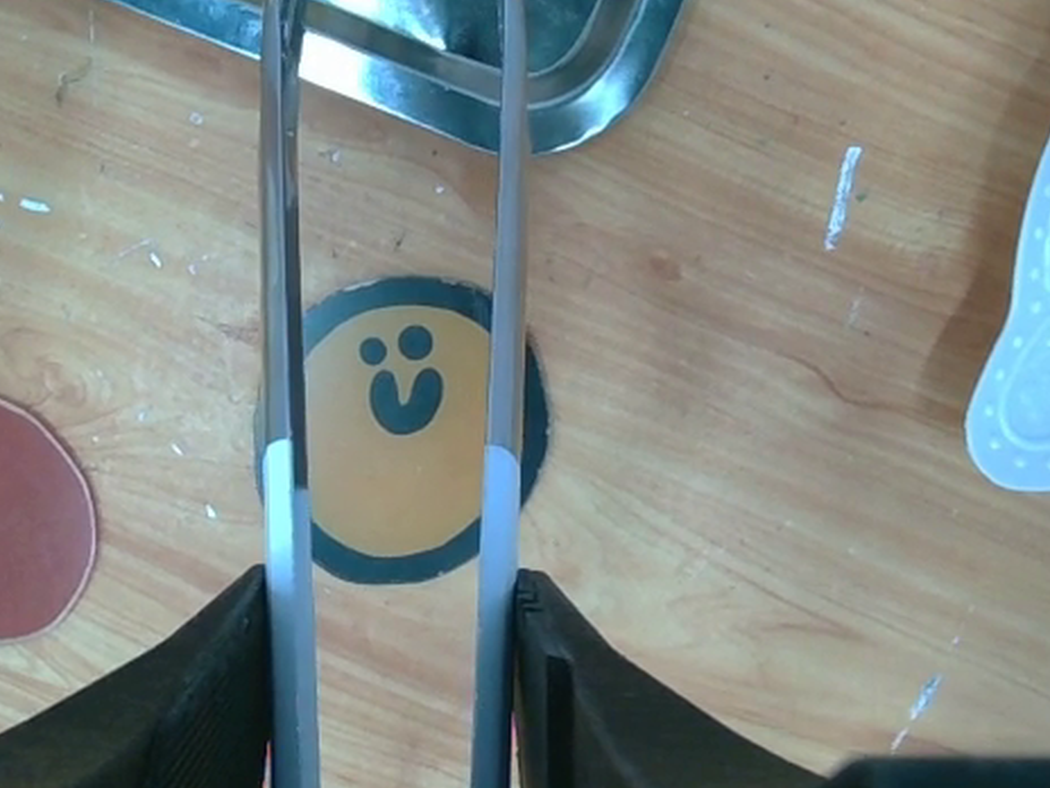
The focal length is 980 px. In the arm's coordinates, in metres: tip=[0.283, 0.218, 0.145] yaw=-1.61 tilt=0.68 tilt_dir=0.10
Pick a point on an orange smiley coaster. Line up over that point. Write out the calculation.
Orange smiley coaster: at (397, 331)
Going straight down, the gripper lands at: (470, 448)
Error right in the picture ≈ -0.020 m
Error up in the picture ≈ 0.032 m
Picture right, in the arm's axes = (cos(yaw), sin(yaw)) = (cos(-1.61), sin(-1.61)) = (-0.039, -0.999)
Picture up, in the arm's axes = (-sin(yaw), cos(yaw)) = (0.999, -0.039)
Move = error right × picture right + error up × picture up = -0.020 × (-0.039, -0.999) + 0.032 × (0.999, -0.039) = (0.033, 0.019) m
Goal = tip + move = (0.283, 0.218) + (0.033, 0.019) = (0.316, 0.237) m
Length of the move = √(0.033² + 0.019²) = 0.038 m
Lined up before moving (within 0.02 m)? 0.038 ≥ 0.02, so no
